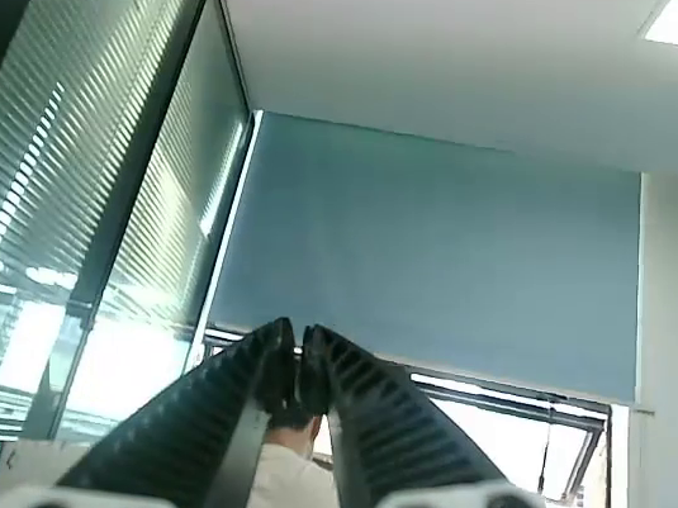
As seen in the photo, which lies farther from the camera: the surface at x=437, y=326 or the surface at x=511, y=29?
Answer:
The surface at x=437, y=326.
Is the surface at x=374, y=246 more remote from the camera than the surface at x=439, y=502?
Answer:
Yep.
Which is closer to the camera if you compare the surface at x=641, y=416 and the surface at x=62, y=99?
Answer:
The surface at x=62, y=99.
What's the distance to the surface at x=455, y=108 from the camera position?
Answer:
2.26 m.
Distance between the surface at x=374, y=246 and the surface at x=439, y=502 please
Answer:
2.27 m.
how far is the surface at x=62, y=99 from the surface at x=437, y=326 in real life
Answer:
1.53 m.
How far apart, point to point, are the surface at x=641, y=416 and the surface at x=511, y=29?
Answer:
1.47 m.
